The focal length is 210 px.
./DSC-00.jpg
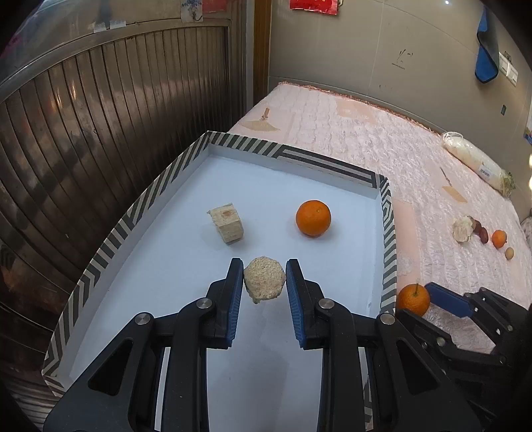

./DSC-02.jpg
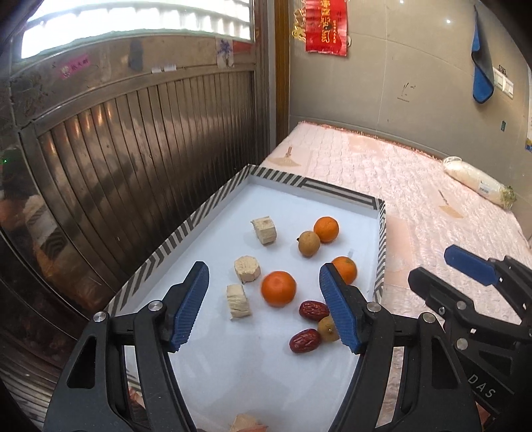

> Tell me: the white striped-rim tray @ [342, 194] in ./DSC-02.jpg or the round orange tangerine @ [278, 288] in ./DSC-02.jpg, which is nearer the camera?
round orange tangerine
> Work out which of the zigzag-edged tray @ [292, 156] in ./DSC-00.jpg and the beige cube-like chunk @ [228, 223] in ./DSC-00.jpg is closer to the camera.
beige cube-like chunk
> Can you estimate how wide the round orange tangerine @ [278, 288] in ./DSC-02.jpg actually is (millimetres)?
34
